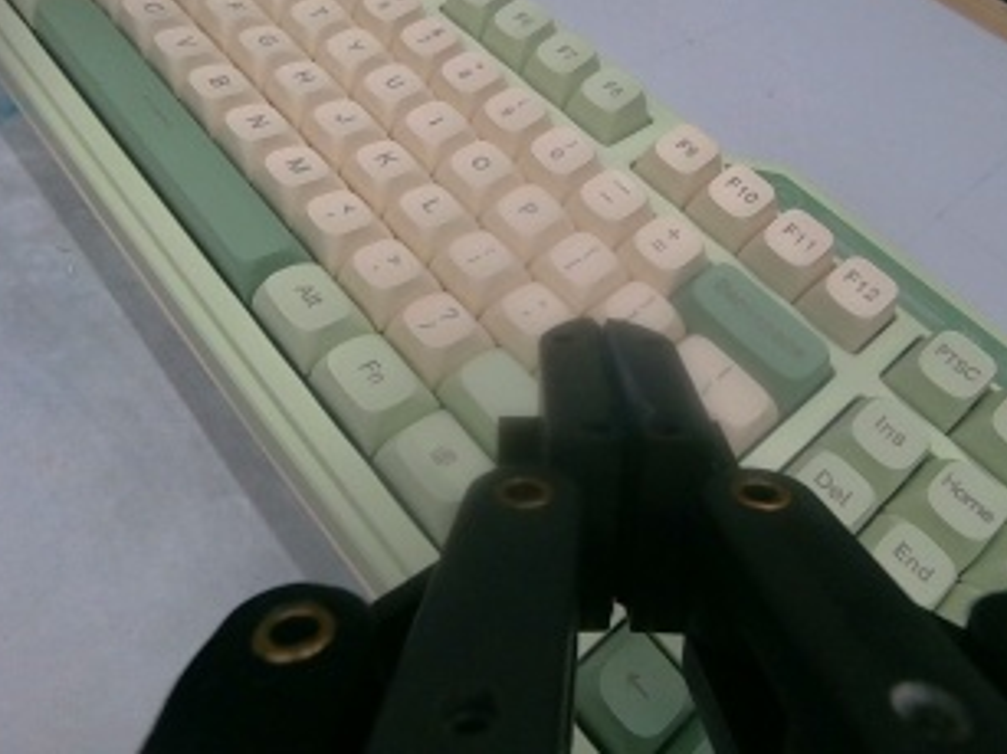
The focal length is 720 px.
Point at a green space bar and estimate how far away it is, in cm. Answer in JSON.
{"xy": [247, 244], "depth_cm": 15.7}
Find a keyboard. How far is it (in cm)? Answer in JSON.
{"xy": [388, 181], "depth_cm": 17.3}
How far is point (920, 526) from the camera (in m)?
0.142
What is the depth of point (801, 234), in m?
0.173
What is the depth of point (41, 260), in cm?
17.9
